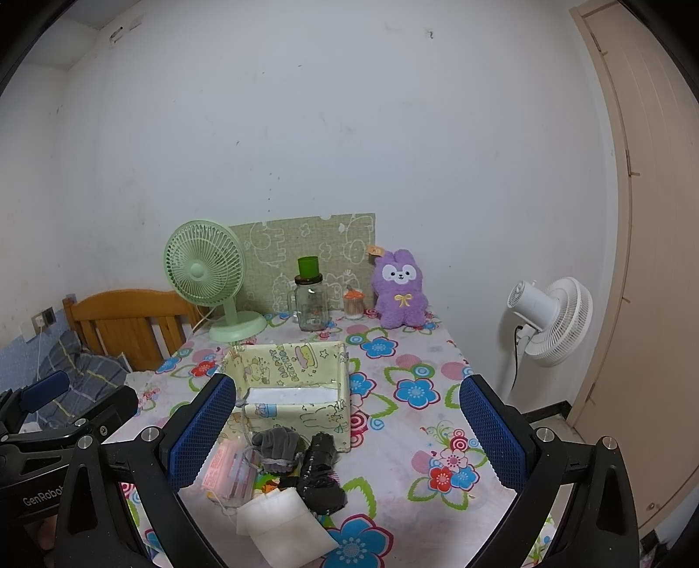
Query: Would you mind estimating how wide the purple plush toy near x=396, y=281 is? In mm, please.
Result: 122 mm.
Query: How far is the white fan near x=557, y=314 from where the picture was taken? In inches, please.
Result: 24.2 in.
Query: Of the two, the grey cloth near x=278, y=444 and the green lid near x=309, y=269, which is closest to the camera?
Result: The grey cloth.
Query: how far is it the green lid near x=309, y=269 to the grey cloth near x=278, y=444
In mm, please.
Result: 453 mm.
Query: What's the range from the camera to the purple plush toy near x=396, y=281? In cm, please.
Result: 69.0 cm.
